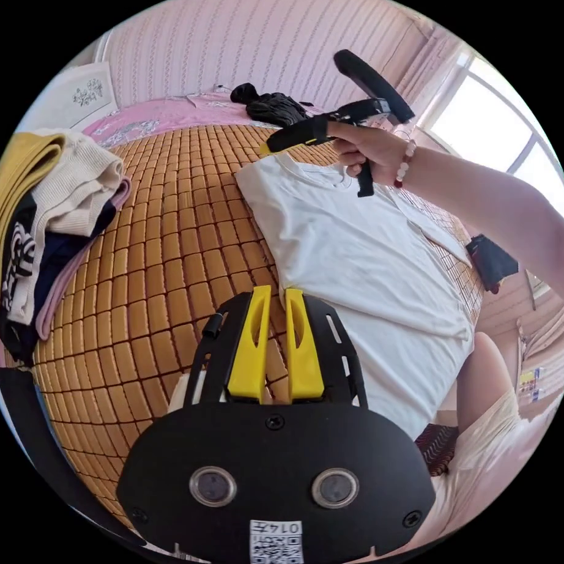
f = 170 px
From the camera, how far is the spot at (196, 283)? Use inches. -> 6.1
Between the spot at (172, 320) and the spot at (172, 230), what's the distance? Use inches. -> 4.2
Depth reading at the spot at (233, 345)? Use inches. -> 3.0
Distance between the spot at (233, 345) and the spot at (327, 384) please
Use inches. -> 1.8
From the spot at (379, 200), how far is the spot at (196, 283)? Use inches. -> 16.4
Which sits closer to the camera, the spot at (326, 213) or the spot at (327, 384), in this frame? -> spot at (327, 384)
